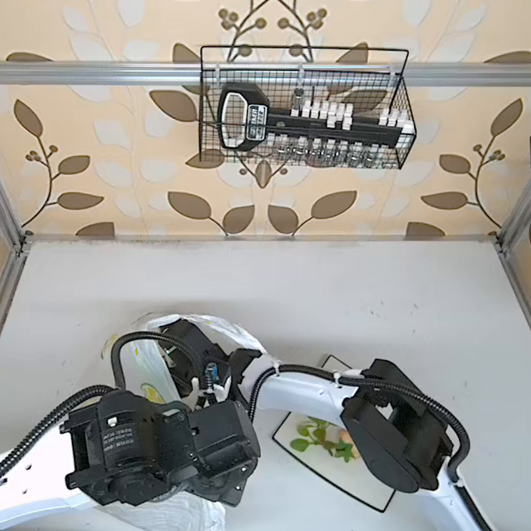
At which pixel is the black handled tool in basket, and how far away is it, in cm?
(246, 119), 85.9 cm
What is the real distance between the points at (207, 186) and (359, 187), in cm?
34.3
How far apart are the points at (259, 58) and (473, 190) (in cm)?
58.2
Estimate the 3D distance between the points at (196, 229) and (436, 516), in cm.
83.4
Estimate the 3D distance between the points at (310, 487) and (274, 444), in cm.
9.2
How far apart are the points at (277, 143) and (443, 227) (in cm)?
56.9
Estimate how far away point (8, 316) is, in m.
1.098
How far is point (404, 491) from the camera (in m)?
0.575
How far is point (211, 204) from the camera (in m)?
1.195
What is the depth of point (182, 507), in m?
0.708
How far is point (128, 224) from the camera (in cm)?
123.8
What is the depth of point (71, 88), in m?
0.982
